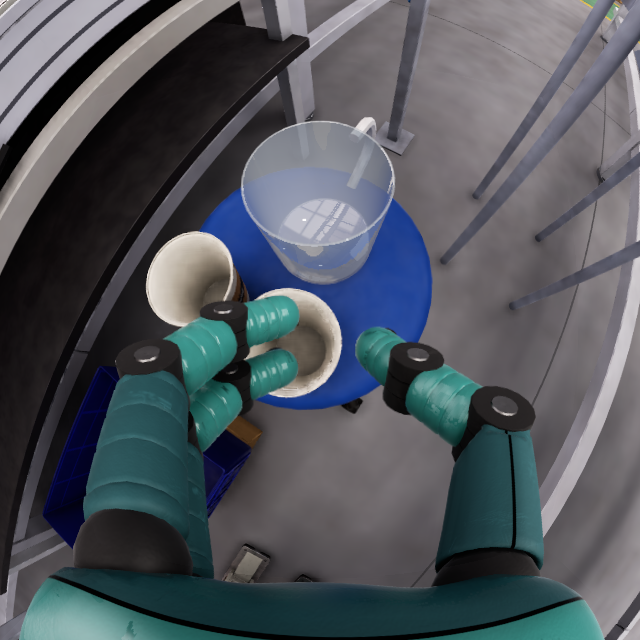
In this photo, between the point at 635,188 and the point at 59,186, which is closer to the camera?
the point at 59,186

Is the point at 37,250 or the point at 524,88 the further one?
the point at 524,88

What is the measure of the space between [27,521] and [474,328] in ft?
5.313

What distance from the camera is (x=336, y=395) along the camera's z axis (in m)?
0.369

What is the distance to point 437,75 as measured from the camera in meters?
1.096

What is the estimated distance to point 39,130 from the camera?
56.9 cm

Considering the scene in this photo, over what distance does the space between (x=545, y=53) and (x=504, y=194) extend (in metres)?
1.722

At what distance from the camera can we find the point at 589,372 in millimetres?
871

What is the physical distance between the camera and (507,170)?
1003 mm

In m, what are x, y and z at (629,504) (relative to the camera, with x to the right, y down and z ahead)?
(1.268, 0.756, 0.761)

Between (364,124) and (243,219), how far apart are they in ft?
0.662

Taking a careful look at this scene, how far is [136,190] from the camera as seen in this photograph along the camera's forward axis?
498 millimetres

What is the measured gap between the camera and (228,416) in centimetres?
10.1

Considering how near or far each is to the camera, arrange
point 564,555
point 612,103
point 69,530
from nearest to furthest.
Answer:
1. point 69,530
2. point 564,555
3. point 612,103

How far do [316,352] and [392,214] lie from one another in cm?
19.9

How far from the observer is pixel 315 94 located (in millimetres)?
1096

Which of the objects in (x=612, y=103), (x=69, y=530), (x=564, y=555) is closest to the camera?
(x=69, y=530)

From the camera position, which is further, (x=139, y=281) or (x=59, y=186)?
(x=139, y=281)

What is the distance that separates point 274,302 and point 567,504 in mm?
1300

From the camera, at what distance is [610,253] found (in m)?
0.932

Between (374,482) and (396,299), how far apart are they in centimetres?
69.6

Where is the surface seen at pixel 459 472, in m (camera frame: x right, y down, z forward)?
(0.032, 0.035, 0.065)

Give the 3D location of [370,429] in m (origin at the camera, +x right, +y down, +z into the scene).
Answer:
(0.143, 0.311, 0.892)
